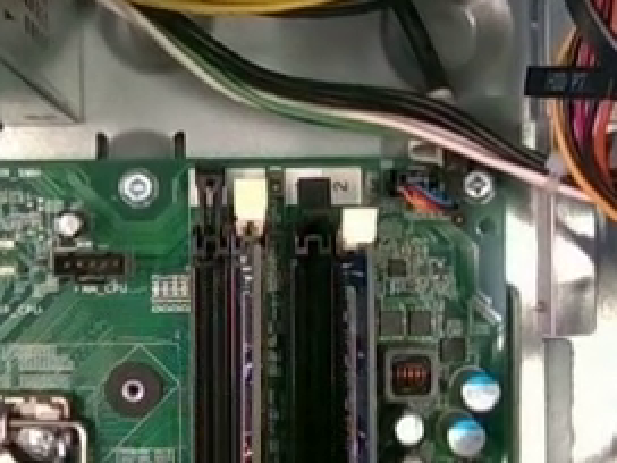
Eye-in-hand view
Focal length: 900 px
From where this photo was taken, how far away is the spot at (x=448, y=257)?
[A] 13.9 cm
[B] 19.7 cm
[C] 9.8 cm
B

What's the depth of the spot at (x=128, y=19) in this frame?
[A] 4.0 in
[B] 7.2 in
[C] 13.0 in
B

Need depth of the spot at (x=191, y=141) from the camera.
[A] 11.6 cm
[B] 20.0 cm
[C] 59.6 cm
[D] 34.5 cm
B

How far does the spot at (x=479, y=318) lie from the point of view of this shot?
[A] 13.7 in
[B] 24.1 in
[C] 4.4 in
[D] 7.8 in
D

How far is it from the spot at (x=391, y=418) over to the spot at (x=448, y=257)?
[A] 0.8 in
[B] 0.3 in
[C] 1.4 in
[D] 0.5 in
C

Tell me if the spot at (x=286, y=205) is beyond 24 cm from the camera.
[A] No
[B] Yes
A

